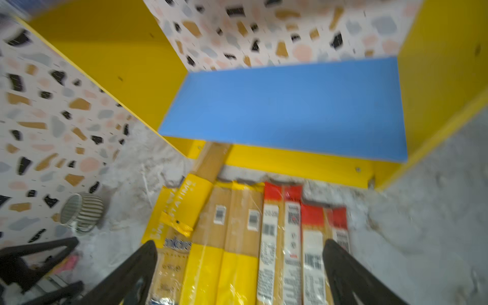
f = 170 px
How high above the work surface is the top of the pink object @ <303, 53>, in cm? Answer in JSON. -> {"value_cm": 17.8}
